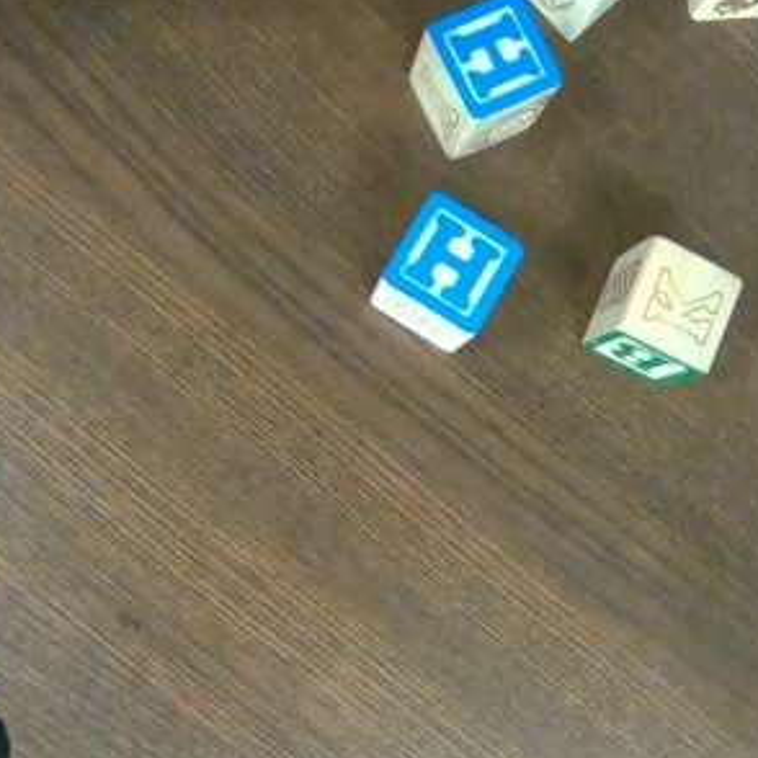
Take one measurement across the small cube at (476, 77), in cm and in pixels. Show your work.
Real span ≈ 4.1 cm
Endpoints: (420, 104), (548, 44)
Span in the image = sqrt((548 - 420)^2 + (104 - 44)^2) = 141 px
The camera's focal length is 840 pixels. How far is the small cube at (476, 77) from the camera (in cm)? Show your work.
Distance from the camera = focal length * real span / span in the image = 840 * 4.1 / 141 = 24.4 cm
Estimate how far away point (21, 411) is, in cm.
23.5
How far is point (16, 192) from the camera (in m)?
0.24
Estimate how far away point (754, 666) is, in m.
0.27
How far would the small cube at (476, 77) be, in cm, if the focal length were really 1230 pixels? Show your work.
Distance from the camera = focal length * real span / span in the image = 1230 * 4.1 / 141 = 35.8 cm
